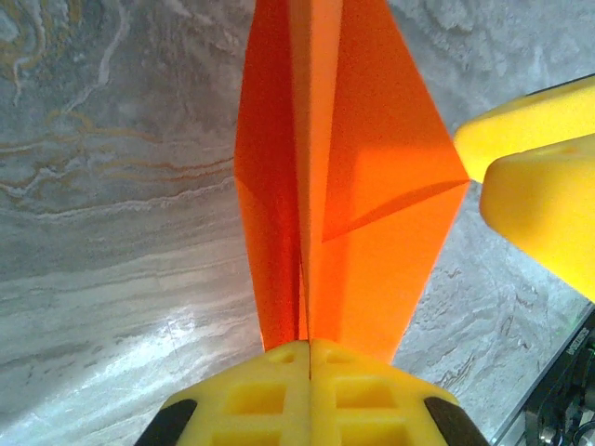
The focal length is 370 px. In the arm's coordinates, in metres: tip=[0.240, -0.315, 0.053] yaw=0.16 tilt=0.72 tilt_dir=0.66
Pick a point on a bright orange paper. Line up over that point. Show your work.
Bright orange paper: pixel (351, 180)
Going straight down, the gripper lands at: (238, 315)
Offset right in the picture ≈ 0.013 m
Offset up in the picture ≈ 0.045 m
Picture right, in the arm's axes = (cos(yaw), sin(yaw)) = (cos(0.16), sin(0.16)) = (0.987, 0.159)
Picture up, in the arm's axes = (-sin(yaw), cos(yaw)) = (-0.159, 0.987)
Move = offset right · picture right + offset up · picture up = 0.013 · (0.987, 0.159) + 0.045 · (-0.159, 0.987) = (0.006, 0.046) m
Goal = tip + move = (0.240, -0.315) + (0.006, 0.046) = (0.246, -0.269) m
Distance to move = √(0.006² + 0.046²) = 0.046 m
Lined up to begin with (within 0.02 m)? 0.046 ≥ 0.02, so no
